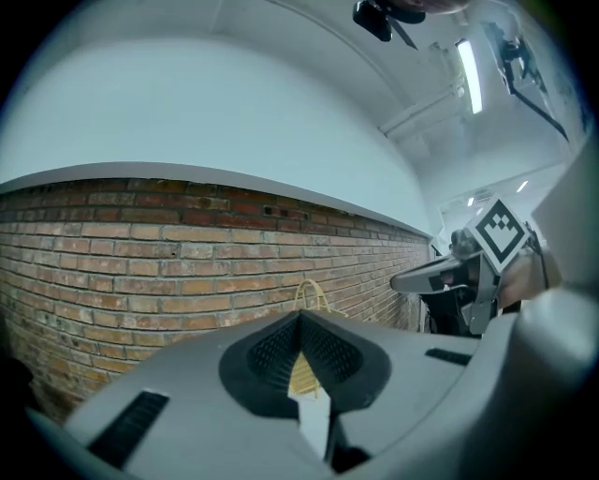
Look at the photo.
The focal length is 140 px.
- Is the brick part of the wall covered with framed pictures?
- No, there are no framed pictures on the bricks.
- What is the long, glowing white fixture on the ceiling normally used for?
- It is used to light the room.
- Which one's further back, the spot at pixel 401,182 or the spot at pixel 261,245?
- the spot at pixel 401,182
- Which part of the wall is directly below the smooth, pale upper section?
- The exposed brick section is below the smooth, pale upper section.
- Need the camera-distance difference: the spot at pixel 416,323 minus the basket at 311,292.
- 78 centimeters
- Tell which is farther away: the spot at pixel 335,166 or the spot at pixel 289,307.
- the spot at pixel 335,166
